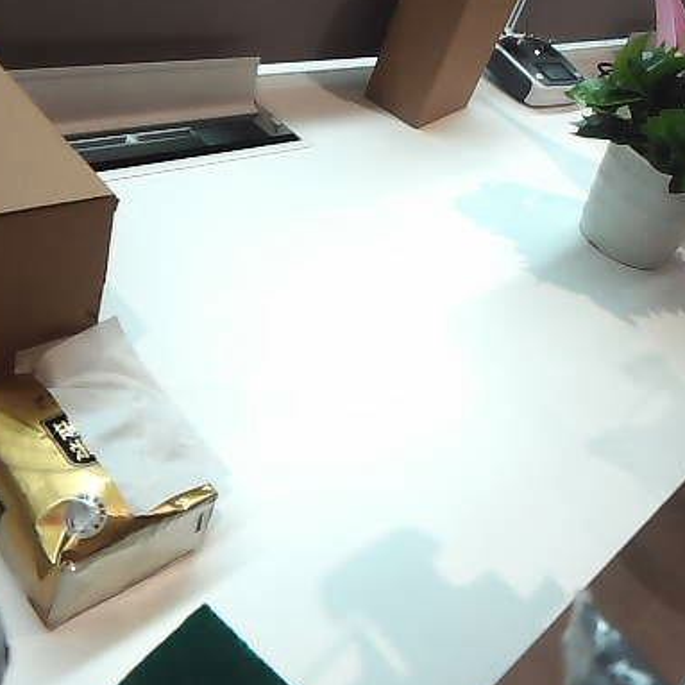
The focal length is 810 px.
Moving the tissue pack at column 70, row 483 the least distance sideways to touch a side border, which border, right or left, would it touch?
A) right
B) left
B) left
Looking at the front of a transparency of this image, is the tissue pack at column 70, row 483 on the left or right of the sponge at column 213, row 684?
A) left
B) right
A) left
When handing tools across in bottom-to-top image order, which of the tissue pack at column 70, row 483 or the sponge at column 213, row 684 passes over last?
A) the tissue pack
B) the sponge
A) the tissue pack
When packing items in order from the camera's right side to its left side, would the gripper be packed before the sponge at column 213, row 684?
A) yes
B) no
A) yes
